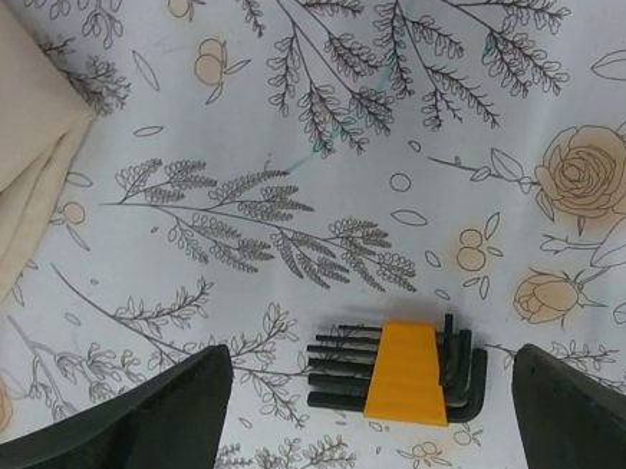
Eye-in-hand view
(1) If we only count the gripper's forward direction, how far is the floral table cover seen at (493,132) from the fingertips? Roughly is fine. Don't use digits.
Solution: Fifty-nine millimetres.
(2) sideways move needed to align with the floral table cover seen at (493,132)? Roughly is fine. Don't use digits.
Solution: Right thirty-six millimetres.
